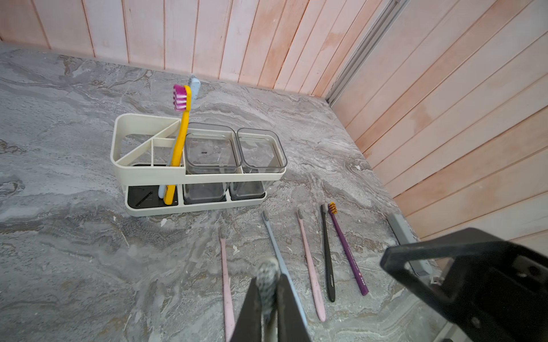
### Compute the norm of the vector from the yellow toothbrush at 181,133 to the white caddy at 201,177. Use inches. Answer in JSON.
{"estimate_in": 2.3}

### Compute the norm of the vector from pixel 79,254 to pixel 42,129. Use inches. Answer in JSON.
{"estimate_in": 8.0}

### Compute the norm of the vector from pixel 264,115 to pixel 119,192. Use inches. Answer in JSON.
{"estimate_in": 14.8}

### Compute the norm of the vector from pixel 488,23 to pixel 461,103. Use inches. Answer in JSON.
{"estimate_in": 6.5}

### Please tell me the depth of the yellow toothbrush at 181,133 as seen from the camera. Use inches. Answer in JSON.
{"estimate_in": 8.7}

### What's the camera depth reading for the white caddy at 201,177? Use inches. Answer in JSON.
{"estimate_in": 9.9}

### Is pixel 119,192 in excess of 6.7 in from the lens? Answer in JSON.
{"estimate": true}

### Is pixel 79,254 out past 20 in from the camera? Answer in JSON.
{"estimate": false}

